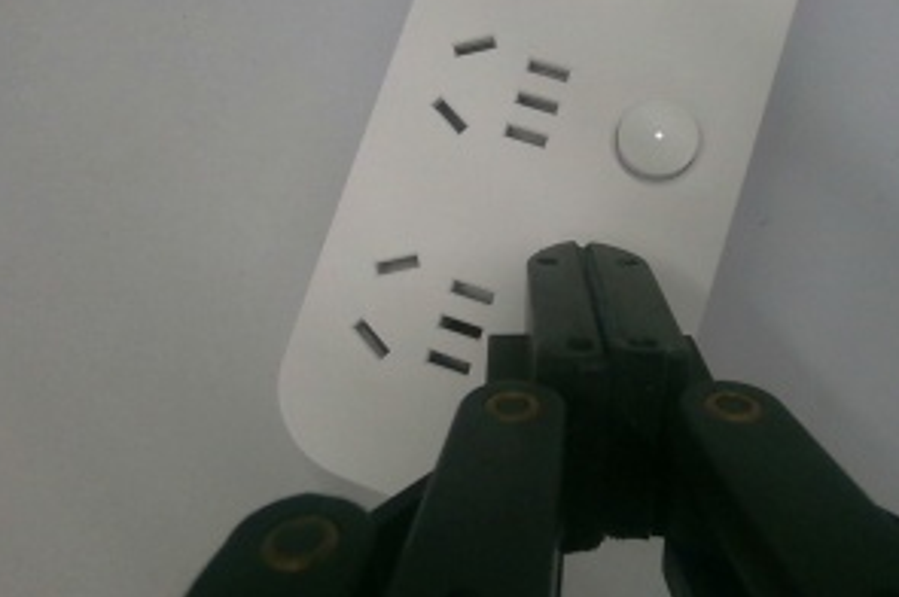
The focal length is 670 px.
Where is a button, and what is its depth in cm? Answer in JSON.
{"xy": [656, 132], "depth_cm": 11.5}
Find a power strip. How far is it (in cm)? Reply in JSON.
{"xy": [571, 98], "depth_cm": 11.8}
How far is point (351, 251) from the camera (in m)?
0.117
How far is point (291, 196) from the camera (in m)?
0.151
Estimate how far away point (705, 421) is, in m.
0.066
